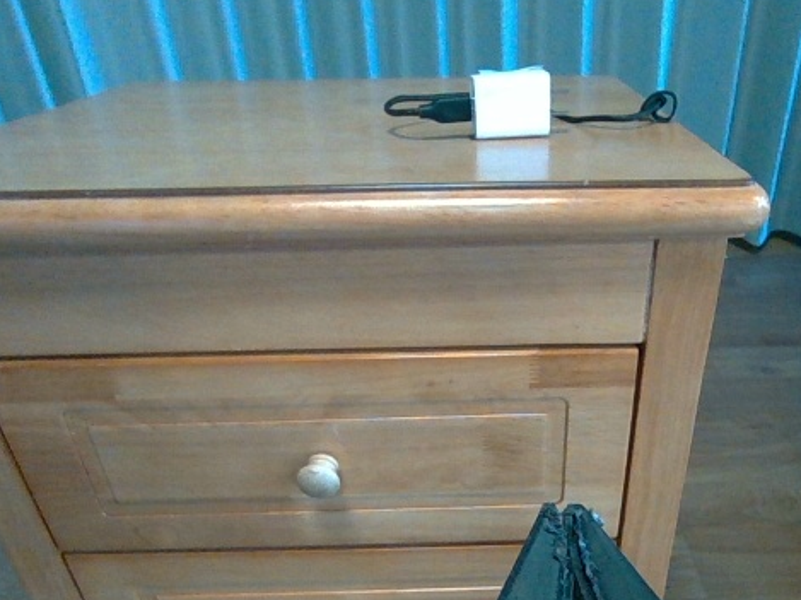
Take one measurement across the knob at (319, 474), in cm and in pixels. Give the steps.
True size ≈ 2.6 cm
Edges: (319, 453), (319, 498)
Size in the image = 498 - 453 = 45 px
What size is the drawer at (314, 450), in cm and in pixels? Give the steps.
True size ≈ 37.0 cm
Edges: (16, 457), (627, 444)
Size in the image = sqrt((627 - 16)^2 + (457 - 444)^2) = 611 px
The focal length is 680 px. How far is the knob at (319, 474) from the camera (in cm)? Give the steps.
Distance = focal length * true size / size in the image = 680 * 2.6 / 45 = 39.3 cm
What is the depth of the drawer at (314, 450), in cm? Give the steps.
Distance = focal length * true size / size in the image = 680 * 37.0 / 611 = 41.2 cm
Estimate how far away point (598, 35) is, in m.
1.381
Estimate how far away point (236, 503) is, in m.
0.431
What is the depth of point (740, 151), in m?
1.525
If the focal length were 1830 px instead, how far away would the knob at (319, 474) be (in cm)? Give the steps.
Distance = focal length * true size / size in the image = 1830 * 2.6 / 45 = 105.7 cm
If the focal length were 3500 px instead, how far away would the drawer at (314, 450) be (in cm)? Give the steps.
Distance = focal length * true size / size in the image = 3500 * 37.0 / 611 = 211.9 cm
